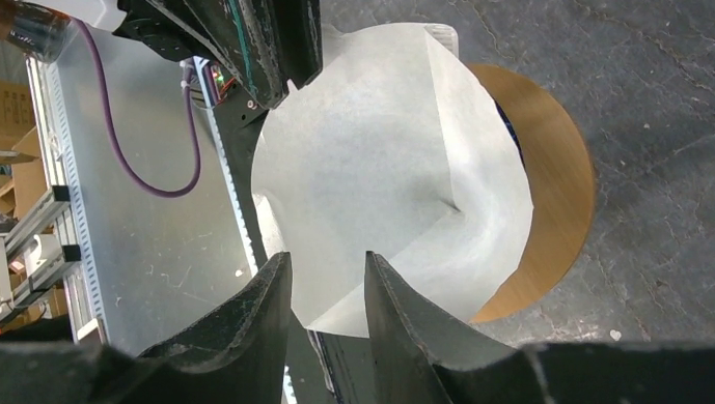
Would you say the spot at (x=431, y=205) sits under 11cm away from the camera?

No

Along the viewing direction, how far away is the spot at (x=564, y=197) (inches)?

7.3in

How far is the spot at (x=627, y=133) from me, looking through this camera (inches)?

11.8in

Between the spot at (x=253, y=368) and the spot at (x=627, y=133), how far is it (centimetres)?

30.4cm

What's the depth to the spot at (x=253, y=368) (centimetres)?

7.5cm

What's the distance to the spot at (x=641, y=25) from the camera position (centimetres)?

29.5cm

